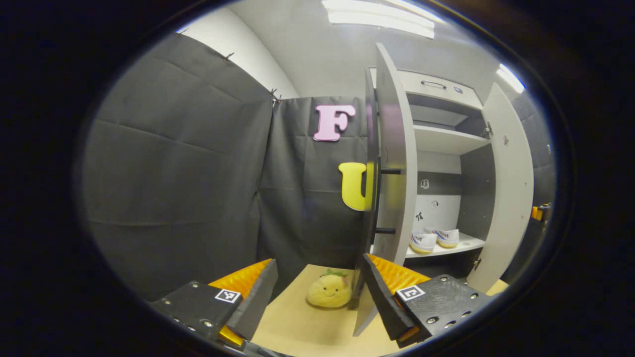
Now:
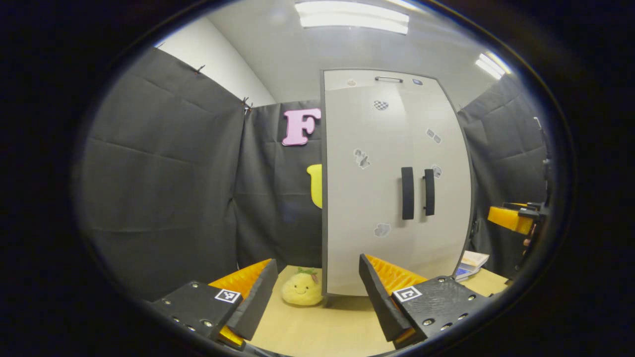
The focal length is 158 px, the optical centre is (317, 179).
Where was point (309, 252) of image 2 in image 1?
[329, 252]
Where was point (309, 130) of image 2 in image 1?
[342, 126]
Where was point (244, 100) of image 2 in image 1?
[272, 91]
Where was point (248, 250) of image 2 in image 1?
[269, 248]
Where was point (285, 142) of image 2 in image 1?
[316, 136]
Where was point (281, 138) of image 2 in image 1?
[312, 132]
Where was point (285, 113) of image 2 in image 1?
[317, 107]
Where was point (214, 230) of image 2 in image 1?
[235, 225]
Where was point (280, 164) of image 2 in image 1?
[310, 160]
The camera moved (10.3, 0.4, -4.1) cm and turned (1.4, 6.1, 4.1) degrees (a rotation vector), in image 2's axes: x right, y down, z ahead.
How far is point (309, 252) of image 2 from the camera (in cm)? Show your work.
Match in image 1: (329, 252)
Lens distortion: too large to triangulate
Depth by eye ≈ 105.5 cm
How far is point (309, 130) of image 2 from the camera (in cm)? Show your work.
Match in image 1: (342, 126)
Lens distortion: too large to triangulate
Depth by eye ≈ 123.2 cm
